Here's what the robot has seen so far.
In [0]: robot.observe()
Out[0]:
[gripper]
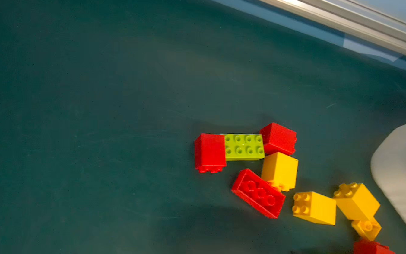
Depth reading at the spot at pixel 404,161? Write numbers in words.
twelve inches

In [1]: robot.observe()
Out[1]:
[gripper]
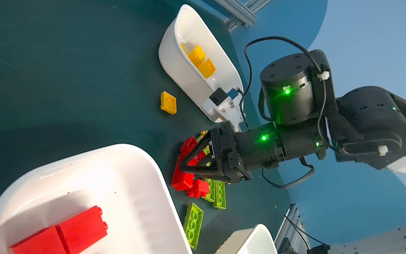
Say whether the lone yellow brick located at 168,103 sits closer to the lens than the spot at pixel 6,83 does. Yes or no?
no

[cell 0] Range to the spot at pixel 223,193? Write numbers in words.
eleven inches

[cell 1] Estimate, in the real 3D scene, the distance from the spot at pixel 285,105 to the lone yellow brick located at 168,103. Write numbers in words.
eight inches

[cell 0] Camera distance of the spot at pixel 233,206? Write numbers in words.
eleven inches

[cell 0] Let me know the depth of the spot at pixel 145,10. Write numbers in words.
twelve inches

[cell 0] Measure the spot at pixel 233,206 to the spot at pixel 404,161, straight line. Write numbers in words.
ten inches

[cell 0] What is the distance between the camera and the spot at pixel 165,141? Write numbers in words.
eleven inches

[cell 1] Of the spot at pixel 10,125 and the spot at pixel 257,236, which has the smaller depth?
the spot at pixel 10,125

